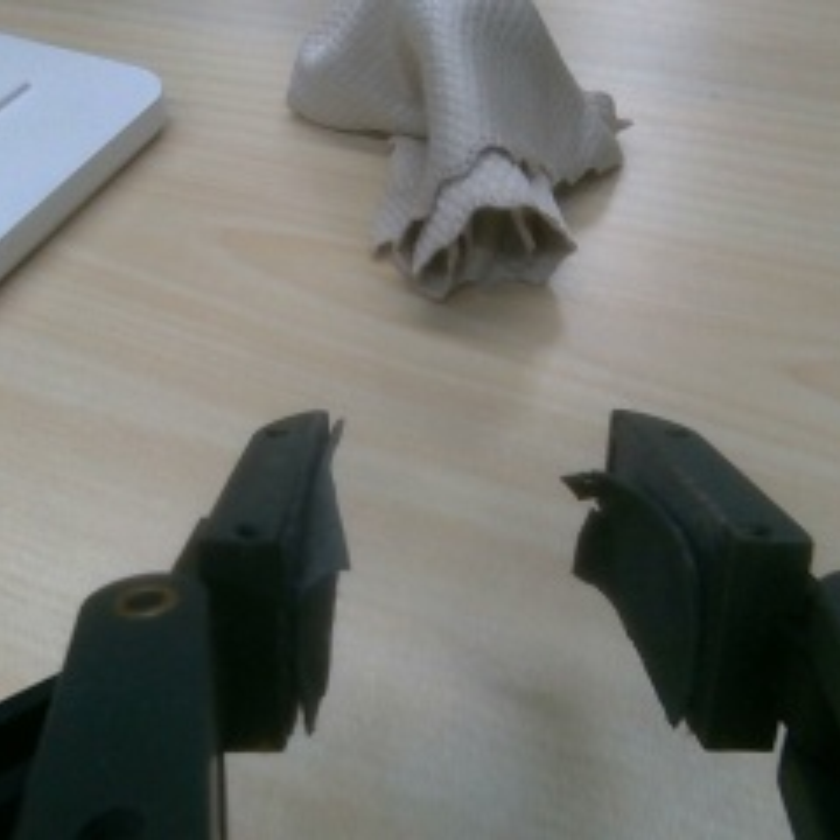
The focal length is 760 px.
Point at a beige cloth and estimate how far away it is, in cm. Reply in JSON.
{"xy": [439, 75], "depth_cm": 17.1}
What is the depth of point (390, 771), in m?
0.12
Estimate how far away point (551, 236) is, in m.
0.18
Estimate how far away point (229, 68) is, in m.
0.27
